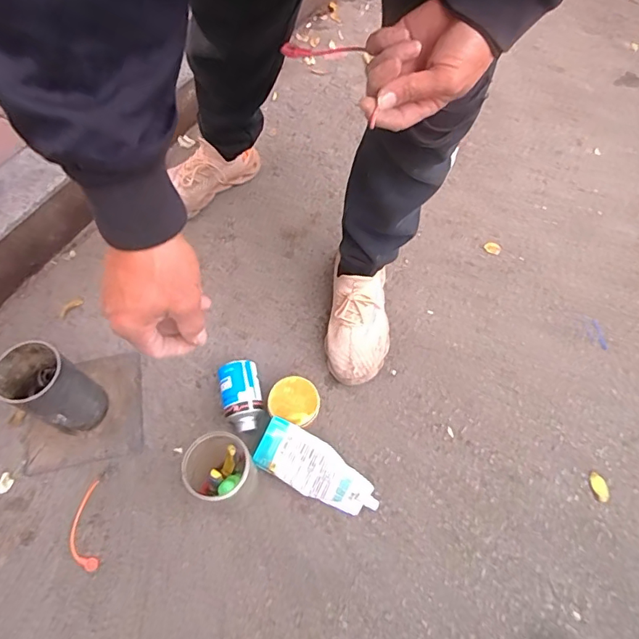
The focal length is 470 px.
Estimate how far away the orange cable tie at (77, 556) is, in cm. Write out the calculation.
Endpoints: (92, 481), (92, 572)
True size ≈ 14.0 cm
Apparent size = 572 - 481 = 91 px
Distance from the camera = focal length × true size / apparent size = 470 × 14.0 / 91 = 72.3 cm
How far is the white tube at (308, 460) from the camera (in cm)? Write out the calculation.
Endpoints: (261, 436), (378, 507)
True size ≈ 21.9 cm
Apparent size = √((378 - 261)² + (507 - 436)²) = 137 px
Distance from the camera = focal length × true size / apparent size = 470 × 21.9 / 137 = 75.1 cm
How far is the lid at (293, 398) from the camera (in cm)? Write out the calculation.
Endpoints: (270, 389), (319, 411)
True size ≈ 8.9 cm
Apparent size = √((319 - 270)² + (411 - 389)²) = 54 px
Distance from the camera = focal length × true size / apparent size = 470 × 8.9 / 54 = 77.5 cm
